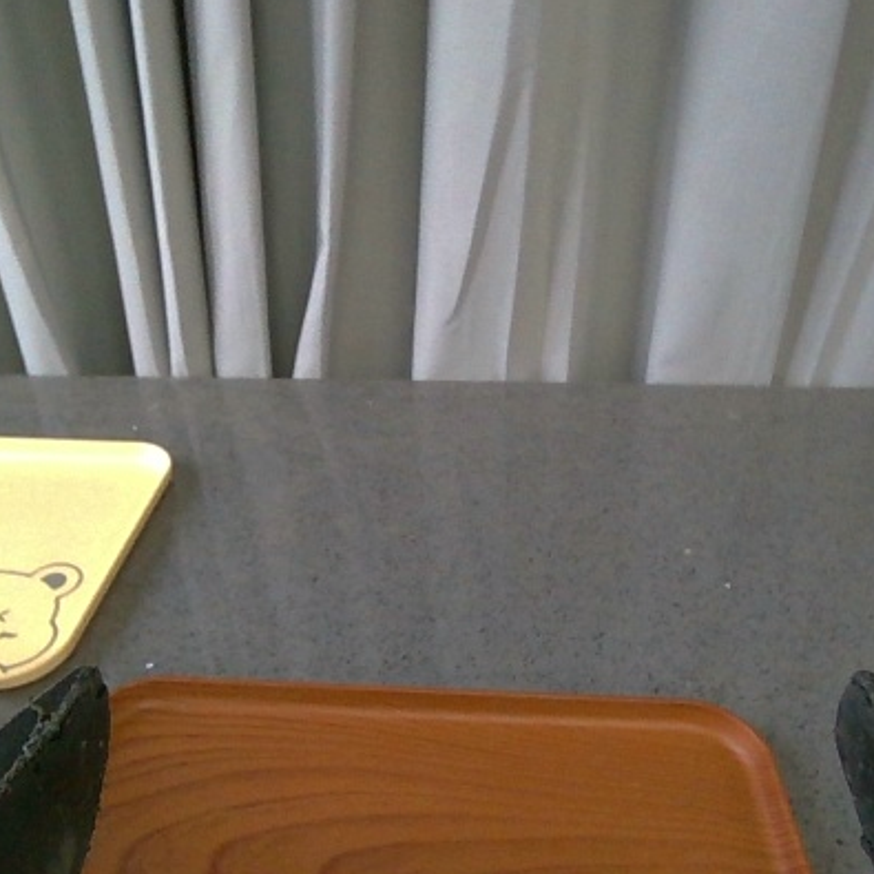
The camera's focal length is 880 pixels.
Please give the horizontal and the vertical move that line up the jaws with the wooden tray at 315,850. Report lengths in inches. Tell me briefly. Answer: It needs 1.7 inches to the left and 8.9 inches down.
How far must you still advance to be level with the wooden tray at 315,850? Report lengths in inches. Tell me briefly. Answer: 6.1 inches forward.
